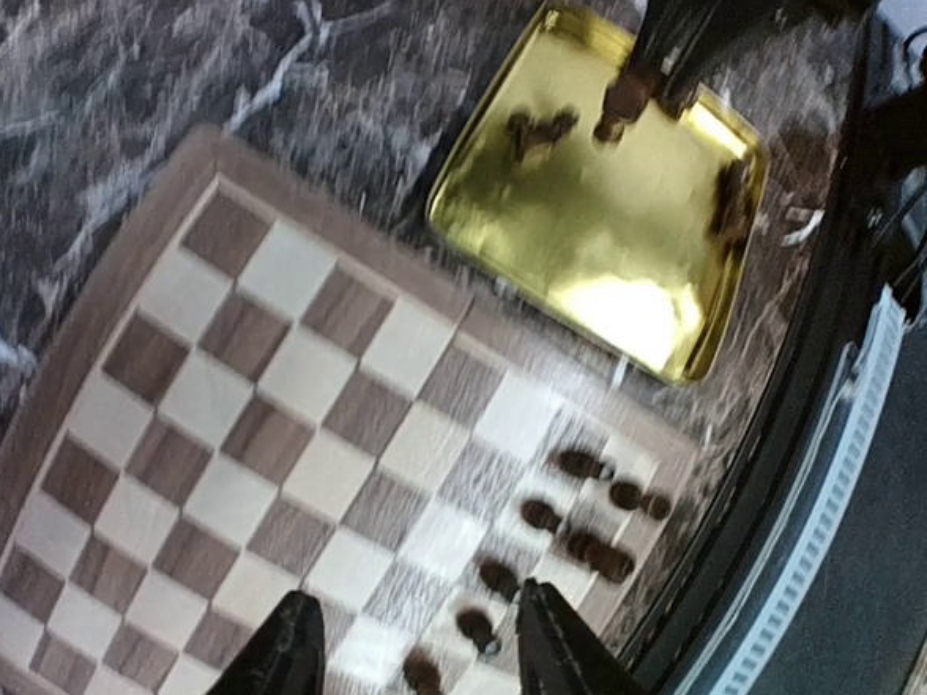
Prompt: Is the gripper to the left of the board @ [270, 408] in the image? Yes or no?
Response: no

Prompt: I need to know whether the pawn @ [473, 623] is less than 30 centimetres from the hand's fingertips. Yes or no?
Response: yes

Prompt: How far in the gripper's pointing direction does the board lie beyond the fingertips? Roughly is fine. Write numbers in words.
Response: twelve centimetres

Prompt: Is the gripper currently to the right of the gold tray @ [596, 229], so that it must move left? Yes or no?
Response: no

